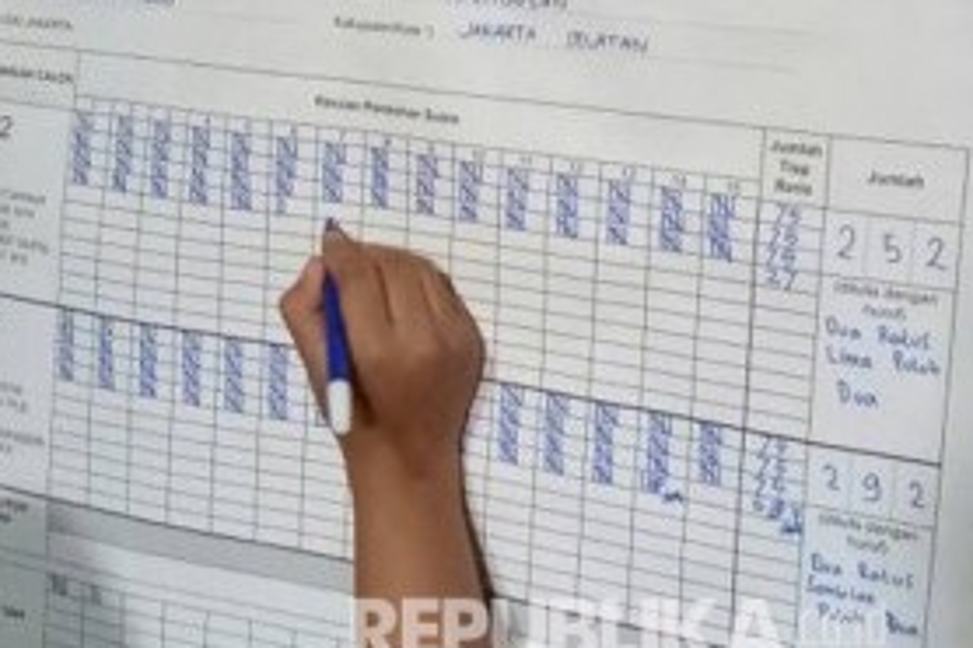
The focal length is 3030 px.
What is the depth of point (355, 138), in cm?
189.5
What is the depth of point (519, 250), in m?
1.854
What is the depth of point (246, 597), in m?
1.969
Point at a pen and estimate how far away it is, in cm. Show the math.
Pixel: (337, 352)
Endpoints: (330, 222), (341, 432)
Span in pixels = √((341 - 330)² + (432 - 222)²) = 210 px
Actual span ≈ 13.0 cm
Depth = focal length · actual span / span in pixels = 3030 · 13.0 / 210 = 187.6 cm
